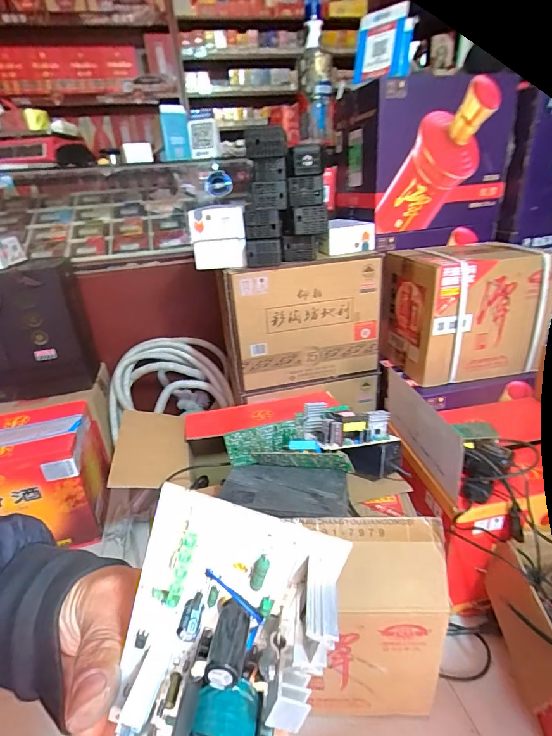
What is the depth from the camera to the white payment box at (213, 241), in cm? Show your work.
Edges: (217, 205), (217, 270)
Actual size across the line of sight ≈ 14.7 cm
Size in the image = 270 − 205 = 65 px
Focal length ≈ 390 px
Distance from the camera = focal length × actual size ÷ size in the image = 390 × 14.7 ÷ 65 = 88.2 cm
